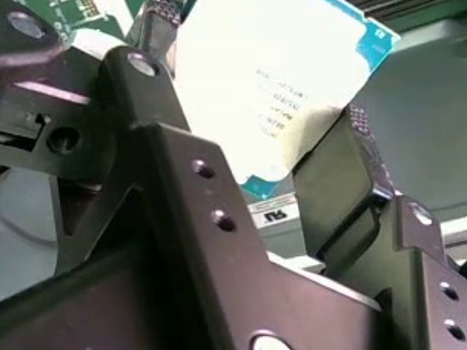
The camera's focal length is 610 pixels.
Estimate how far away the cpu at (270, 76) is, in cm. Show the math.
Physical span: about 3.5 cm
Edge pixels: (182, 21), (321, 109)
Span in the image = sqrt((321 - 182)^2 + (109 - 21)^2) = 165 px
Distance = focal length * physical span / span in the image = 610 * 3.5 / 165 = 12.9 cm
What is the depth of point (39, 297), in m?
0.063
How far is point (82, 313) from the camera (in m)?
0.063
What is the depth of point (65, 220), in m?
0.111
